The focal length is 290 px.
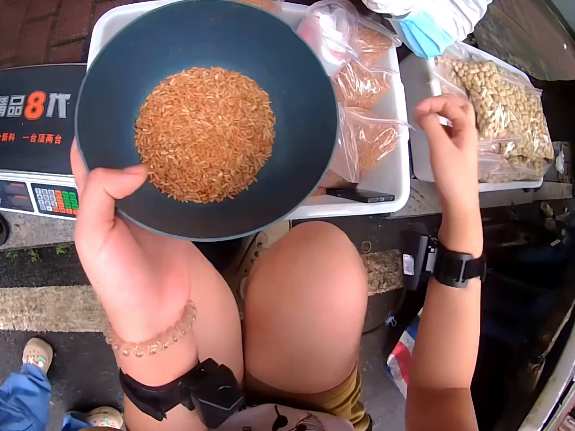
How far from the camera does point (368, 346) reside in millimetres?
975

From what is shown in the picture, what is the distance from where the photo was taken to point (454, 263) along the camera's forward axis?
0.249 metres

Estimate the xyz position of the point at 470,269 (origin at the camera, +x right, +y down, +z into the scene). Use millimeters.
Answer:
(179, 50, 238)

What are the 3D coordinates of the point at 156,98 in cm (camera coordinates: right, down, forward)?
(-9.8, -9.1, 19.3)

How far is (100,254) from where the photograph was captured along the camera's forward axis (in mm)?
114

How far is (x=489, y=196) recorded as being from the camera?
1.016 meters

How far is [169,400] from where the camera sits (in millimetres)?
165

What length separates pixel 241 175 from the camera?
0.219 m

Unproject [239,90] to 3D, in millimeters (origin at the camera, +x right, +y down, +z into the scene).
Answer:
(-36, -100, 213)

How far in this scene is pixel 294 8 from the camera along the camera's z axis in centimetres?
45.9

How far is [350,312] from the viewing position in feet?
0.936

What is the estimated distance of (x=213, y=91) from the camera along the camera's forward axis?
0.205 m

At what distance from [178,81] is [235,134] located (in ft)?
0.208
